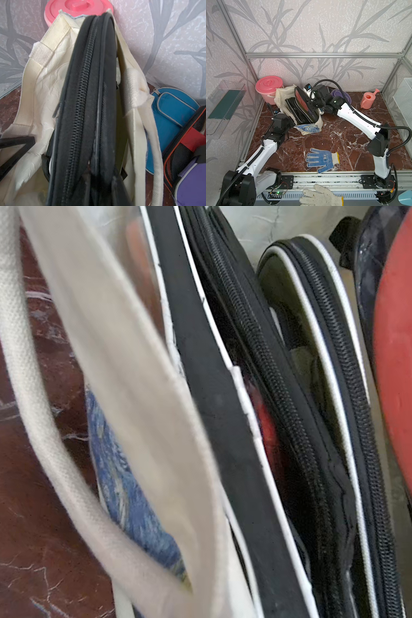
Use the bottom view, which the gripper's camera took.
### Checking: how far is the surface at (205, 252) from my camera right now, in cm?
It's 14.4 centimeters away.

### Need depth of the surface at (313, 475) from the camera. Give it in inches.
4.8 inches or so.

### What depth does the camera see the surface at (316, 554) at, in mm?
The camera is 120 millimeters from the surface at (316, 554).

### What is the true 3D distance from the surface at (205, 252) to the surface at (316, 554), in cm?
~10.9 centimeters

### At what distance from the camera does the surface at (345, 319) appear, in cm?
The depth is 13.2 centimeters.

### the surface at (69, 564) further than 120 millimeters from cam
yep

